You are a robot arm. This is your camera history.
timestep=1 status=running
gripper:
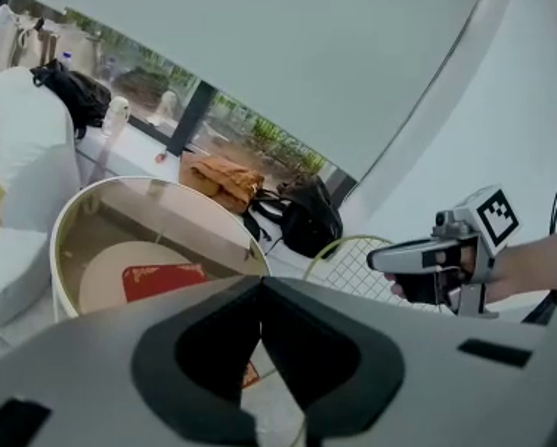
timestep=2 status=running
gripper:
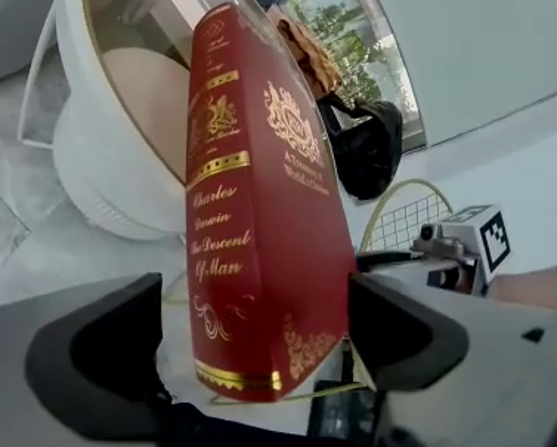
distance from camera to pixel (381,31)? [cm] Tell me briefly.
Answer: Its depth is about 63.8 centimetres.
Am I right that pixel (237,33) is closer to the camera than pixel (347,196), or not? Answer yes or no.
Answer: Yes
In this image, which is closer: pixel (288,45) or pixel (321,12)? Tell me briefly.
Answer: The closer one is pixel (288,45).
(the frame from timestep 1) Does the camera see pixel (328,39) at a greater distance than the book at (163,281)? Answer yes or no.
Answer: Yes
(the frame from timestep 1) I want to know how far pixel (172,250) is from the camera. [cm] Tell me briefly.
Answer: Somewhere near 85.5 centimetres.
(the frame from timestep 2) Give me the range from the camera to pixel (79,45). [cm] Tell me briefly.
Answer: Approximately 6.9 centimetres.
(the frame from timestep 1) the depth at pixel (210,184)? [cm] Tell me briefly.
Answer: The depth is 89.9 centimetres.
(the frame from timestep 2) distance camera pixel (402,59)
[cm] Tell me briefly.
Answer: Its depth is about 65.0 centimetres.
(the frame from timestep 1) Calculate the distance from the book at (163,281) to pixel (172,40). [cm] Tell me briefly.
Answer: approx 92.4 centimetres
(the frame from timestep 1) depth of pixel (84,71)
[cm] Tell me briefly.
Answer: Roughly 87.8 centimetres.
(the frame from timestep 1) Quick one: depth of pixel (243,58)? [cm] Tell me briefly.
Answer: Pixel (243,58) sits about 74.2 centimetres away.
